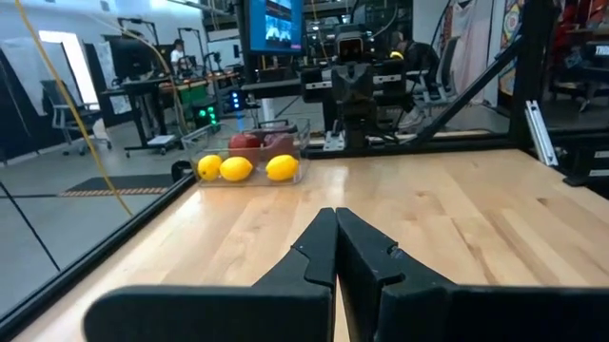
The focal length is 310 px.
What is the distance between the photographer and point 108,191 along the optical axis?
3.140 metres

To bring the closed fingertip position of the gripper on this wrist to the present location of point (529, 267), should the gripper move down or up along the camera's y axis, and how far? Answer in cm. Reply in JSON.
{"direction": "down", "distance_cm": 8.4}

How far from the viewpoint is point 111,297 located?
0.114ft

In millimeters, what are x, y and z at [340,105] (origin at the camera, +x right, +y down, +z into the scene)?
(77, -157, 709)

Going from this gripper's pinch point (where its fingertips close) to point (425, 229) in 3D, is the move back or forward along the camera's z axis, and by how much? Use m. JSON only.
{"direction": "forward", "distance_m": 0.318}

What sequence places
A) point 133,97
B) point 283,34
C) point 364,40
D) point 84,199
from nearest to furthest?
point 364,40 → point 283,34 → point 84,199 → point 133,97

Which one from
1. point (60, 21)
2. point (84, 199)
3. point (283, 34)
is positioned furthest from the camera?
point (60, 21)

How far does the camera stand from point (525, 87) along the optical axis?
2.164 ft

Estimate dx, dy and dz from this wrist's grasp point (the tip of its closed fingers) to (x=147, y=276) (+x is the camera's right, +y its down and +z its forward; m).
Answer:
(-0.214, 0.112, 0.281)

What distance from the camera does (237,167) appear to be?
2.109 ft

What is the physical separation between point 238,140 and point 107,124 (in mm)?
5442

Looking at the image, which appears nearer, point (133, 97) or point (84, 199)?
point (84, 199)

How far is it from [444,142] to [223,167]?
520mm

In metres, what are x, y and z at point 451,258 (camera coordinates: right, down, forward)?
(0.172, 0.100, 0.364)

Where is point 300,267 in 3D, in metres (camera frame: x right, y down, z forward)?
(-0.001, 0.020, 0.065)

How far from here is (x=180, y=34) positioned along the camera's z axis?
199.47 inches

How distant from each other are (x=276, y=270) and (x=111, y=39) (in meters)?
4.748

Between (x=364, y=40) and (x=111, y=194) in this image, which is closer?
(x=364, y=40)

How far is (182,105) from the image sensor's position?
188.91 inches

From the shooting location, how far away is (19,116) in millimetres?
4465

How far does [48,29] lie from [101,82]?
91.5cm

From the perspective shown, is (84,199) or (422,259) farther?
(84,199)

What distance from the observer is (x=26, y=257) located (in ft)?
6.869

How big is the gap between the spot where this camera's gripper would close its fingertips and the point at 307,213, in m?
0.400

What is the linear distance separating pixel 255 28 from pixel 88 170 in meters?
3.752

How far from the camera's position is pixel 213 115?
5.142 metres

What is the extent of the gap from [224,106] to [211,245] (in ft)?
17.022
